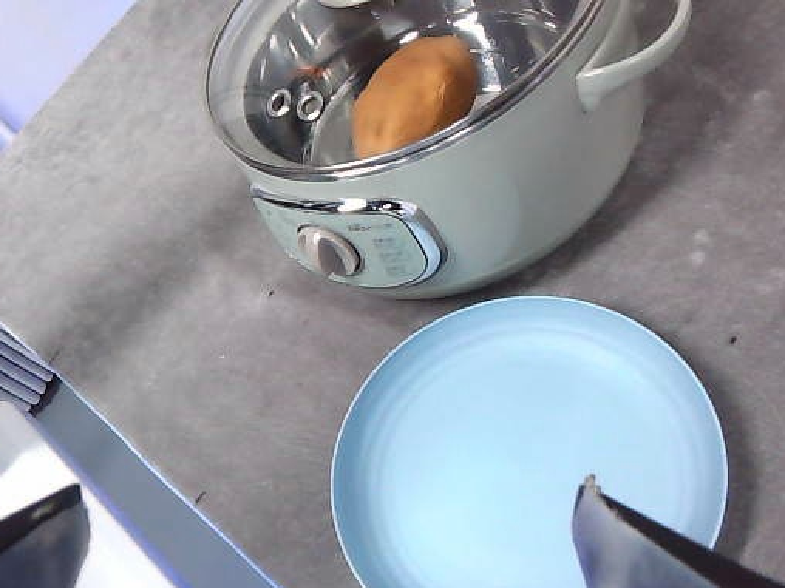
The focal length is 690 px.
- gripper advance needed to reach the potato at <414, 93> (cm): 31.6
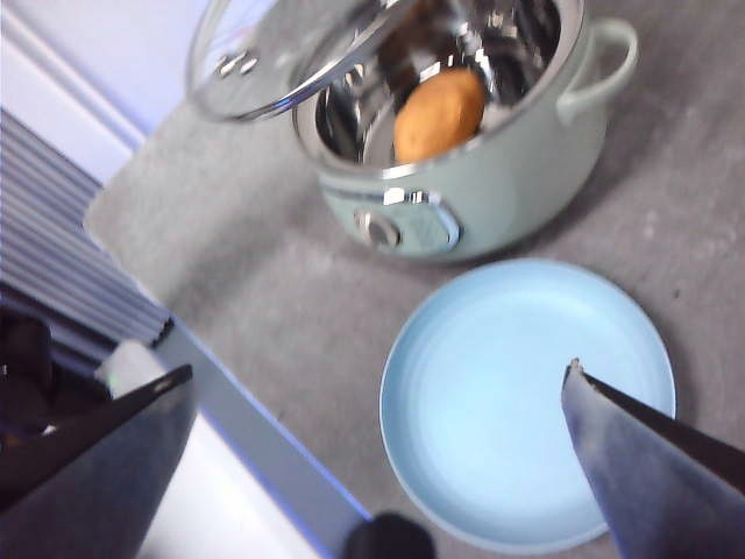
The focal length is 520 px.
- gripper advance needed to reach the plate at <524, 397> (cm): 20.5
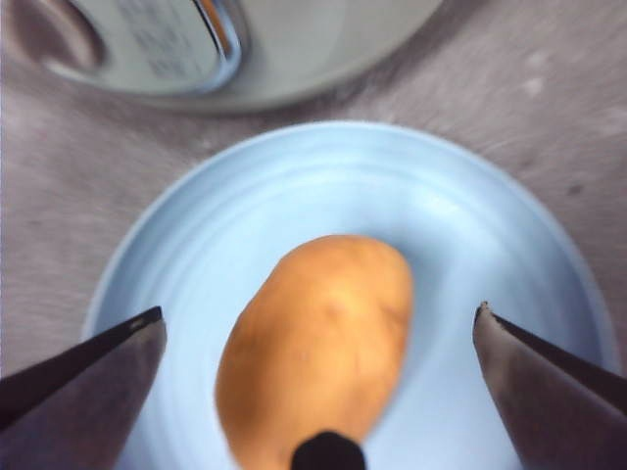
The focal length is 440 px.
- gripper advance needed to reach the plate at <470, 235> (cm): 6.6
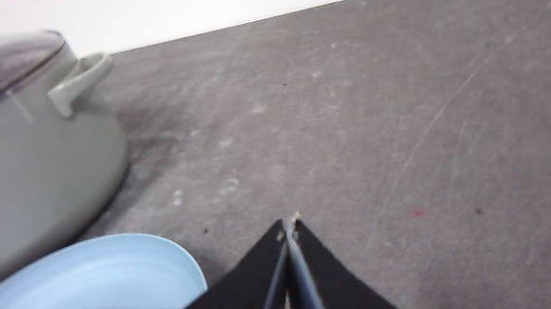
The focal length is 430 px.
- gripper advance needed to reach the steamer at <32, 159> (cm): 17.6
